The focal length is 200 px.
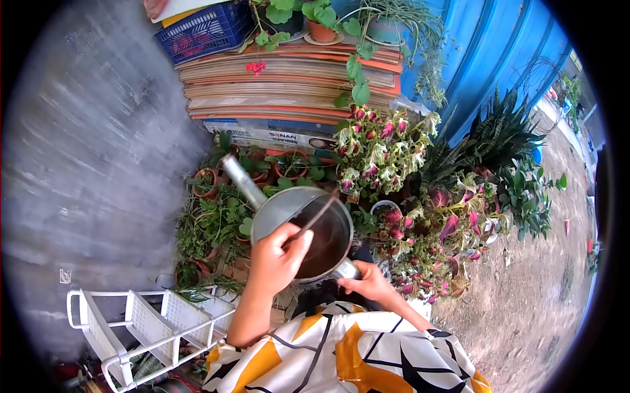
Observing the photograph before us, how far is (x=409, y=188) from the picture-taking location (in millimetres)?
1249

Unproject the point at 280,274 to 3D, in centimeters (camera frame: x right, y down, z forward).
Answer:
(-2.9, 10.7, 25.7)

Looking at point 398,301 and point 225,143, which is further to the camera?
point 225,143

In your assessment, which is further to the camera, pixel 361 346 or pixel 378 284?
pixel 378 284

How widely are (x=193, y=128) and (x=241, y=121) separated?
411 mm

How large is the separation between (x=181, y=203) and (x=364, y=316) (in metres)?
1.396

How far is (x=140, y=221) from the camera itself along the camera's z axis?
3.012 ft

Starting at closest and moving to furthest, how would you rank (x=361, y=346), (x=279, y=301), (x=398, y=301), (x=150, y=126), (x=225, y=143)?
(x=361, y=346), (x=398, y=301), (x=150, y=126), (x=279, y=301), (x=225, y=143)

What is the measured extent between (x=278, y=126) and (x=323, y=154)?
14.64 inches

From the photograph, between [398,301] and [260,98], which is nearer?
[398,301]

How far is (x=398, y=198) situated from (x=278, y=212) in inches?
47.75

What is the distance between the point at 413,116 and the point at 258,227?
1443 mm

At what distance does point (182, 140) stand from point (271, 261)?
4.296 feet

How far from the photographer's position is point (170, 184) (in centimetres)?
115.6

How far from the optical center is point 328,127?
3.745ft

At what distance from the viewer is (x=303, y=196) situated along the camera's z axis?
45.5 cm

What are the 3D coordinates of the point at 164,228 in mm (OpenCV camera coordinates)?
(-963, 231, 1162)

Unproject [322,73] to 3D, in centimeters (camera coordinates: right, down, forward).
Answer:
(9.0, -53.3, 76.5)

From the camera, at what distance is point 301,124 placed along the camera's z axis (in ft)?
3.754

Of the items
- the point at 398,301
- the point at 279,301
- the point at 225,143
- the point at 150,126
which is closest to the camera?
the point at 398,301

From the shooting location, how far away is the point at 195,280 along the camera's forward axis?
1227mm

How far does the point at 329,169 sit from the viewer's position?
49.80 inches

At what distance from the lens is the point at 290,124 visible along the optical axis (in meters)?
1.158
